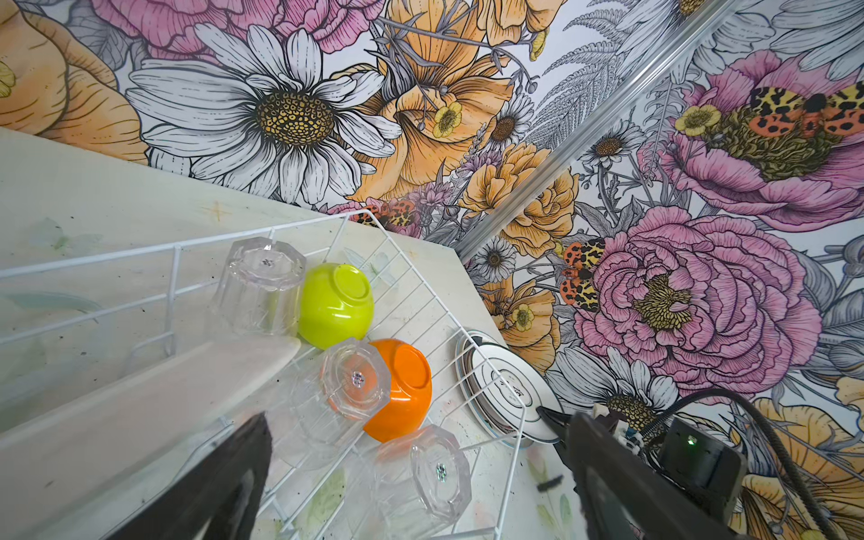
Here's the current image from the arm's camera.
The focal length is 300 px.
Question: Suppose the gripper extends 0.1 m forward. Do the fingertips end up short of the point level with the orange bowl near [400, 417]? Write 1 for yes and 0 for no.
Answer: 1

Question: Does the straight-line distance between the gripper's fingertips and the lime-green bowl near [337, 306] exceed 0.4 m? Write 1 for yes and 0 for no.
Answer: 0

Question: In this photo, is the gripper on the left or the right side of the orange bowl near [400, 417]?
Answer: Right.

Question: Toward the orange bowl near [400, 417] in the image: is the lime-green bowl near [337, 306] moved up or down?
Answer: Down.

